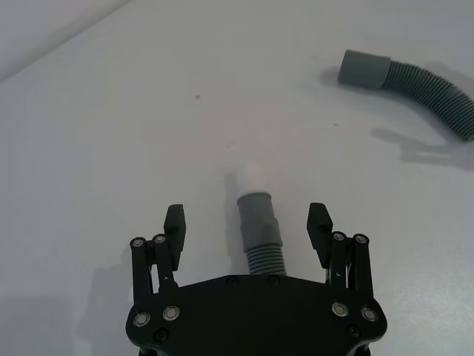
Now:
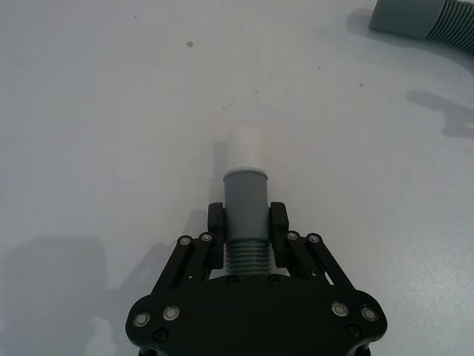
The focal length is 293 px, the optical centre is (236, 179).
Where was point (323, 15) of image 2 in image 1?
[301, 71]
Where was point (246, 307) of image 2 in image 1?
on the gripper
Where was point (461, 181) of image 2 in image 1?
[416, 197]
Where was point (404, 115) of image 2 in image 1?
[369, 147]
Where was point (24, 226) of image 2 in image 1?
[71, 245]
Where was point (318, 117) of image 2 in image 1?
[303, 151]
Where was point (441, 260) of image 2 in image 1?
[406, 259]
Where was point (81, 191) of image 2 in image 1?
[117, 215]
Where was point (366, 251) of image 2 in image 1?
hidden
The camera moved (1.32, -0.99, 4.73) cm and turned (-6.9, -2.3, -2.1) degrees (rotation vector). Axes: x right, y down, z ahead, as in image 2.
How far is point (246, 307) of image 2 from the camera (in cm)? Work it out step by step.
Same point in image 1: it moves with the camera, so can't triangulate
Depth by eye ≈ 10.3 cm
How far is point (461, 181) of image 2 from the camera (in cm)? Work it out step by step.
Same point in image 1: (416, 197)
Lens distortion: small
Without the rotation = (416, 197) rotated by (6.9, 2.3, 2.1) degrees = (432, 169)
Shift in x = 432 - 461 = -29 px
Pixels from centre = 432 - 236 = 196 px
Depth = (focal length · move right - pixels from centre · move ahead) / shift = (293 · 1.32 - 196 · 4.73) / (-29) = (386.76 - 927.08) / (-29) = -540.32 / (-29) = 18.6 cm
